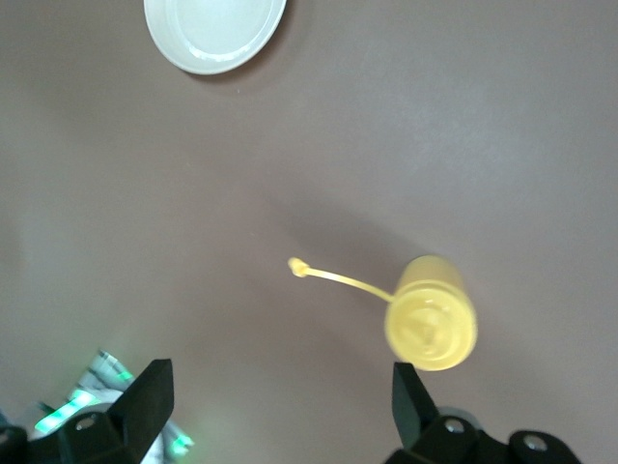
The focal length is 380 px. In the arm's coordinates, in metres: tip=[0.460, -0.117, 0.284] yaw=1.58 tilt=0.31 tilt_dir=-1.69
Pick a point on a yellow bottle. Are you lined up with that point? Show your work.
Yellow bottle: pixel (430, 323)
Where the gripper would land: (374, 265)
Offset right in the image ≈ 0.061 m
Offset up in the image ≈ -0.011 m
Image right, in the arm's axes = (cos(yaw), sin(yaw)) = (cos(1.58), sin(1.58)) = (-0.009, 1.000)
Image up, in the arm's axes = (-sin(yaw), cos(yaw)) = (-1.000, -0.009)
Move = offset right · image right + offset up · image up = 0.061 · (-0.009, 1.000) + (-0.011) · (-1.000, -0.009) = (0.010, 0.061) m
Target = tip + move = (0.460, -0.117) + (0.010, 0.061) = (0.470, -0.056) m
Distance to move = √(0.010² + 0.061²) = 0.062 m
Lined up (within 0.02 m)? 0.062 ≥ 0.02, so no
